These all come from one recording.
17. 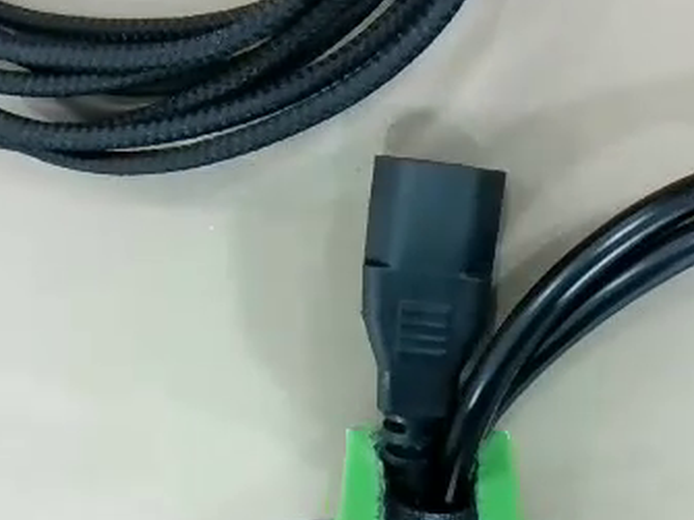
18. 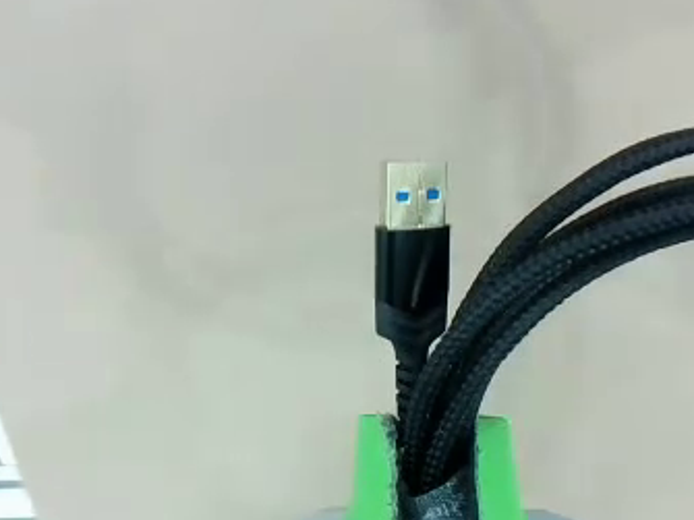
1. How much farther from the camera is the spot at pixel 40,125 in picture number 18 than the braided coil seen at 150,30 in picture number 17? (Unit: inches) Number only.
4.6
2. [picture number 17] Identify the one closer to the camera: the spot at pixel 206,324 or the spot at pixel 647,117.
spot at pixel 647,117
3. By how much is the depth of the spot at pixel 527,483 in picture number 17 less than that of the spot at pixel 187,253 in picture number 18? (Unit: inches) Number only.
4.0
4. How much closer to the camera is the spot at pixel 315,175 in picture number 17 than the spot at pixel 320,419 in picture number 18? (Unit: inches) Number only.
5.4
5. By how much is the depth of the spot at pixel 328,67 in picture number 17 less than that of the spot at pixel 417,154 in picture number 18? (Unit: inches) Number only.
5.0
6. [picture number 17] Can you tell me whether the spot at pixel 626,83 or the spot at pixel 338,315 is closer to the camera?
spot at pixel 626,83
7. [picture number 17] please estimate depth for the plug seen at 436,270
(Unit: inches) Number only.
4.9
